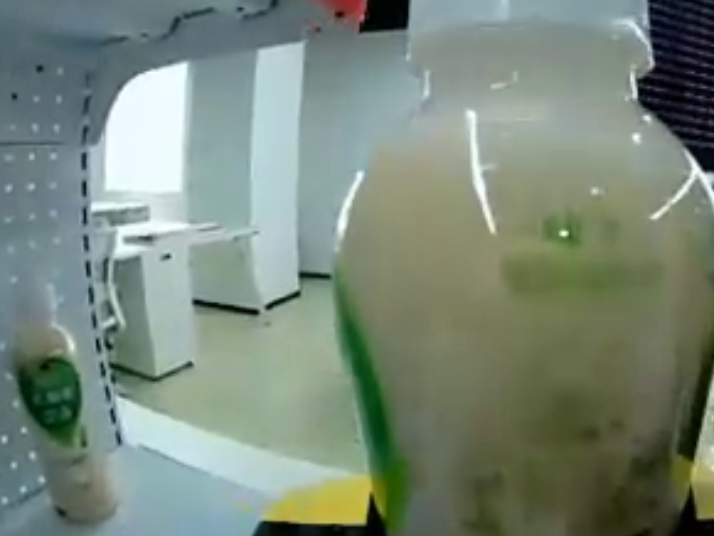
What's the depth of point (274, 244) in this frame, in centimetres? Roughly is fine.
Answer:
434
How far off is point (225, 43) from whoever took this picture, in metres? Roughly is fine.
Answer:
0.34
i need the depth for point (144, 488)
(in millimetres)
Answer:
397
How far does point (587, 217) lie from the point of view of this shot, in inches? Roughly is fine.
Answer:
2
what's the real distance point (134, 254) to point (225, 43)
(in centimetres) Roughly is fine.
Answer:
263
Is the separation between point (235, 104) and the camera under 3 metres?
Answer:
no
